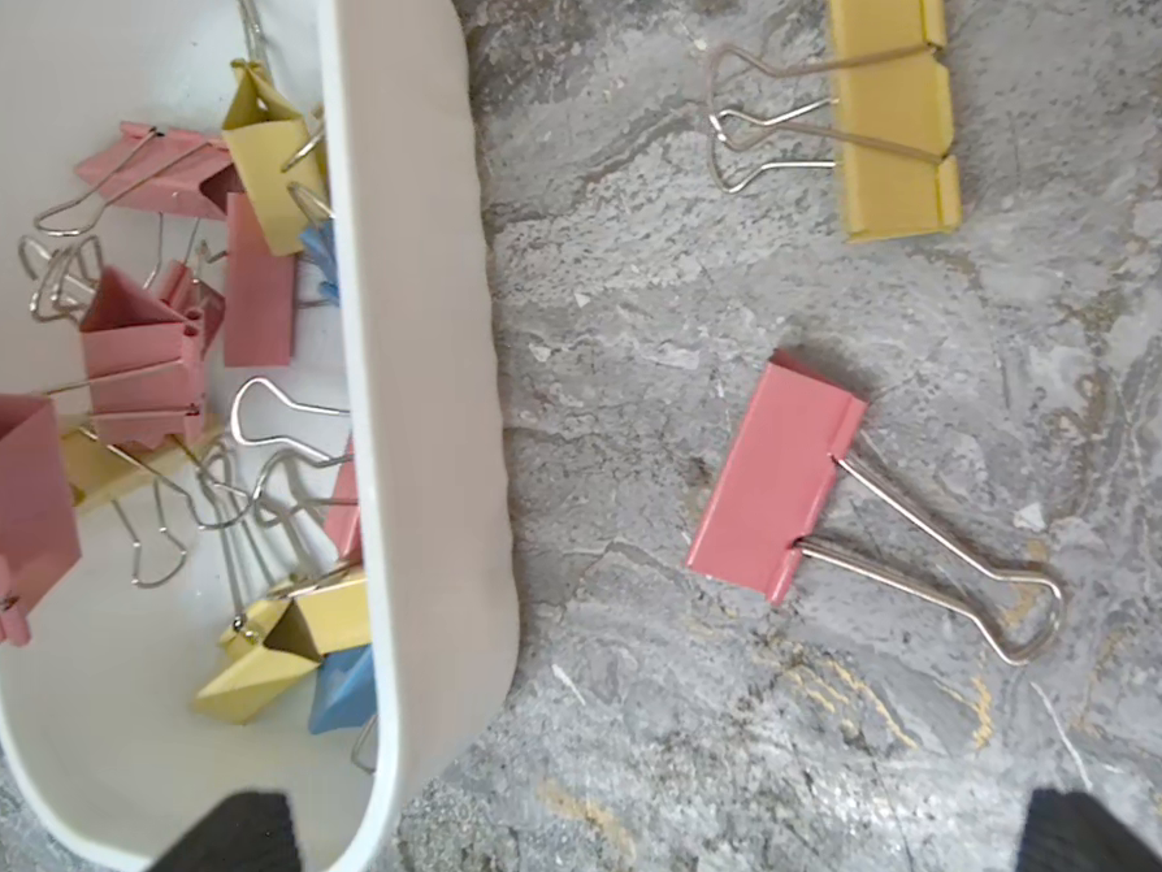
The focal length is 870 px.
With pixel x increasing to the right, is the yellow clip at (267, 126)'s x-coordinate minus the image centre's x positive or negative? Negative
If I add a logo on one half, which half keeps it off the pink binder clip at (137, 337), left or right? Right
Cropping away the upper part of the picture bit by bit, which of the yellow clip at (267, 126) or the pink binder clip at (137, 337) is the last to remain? The pink binder clip
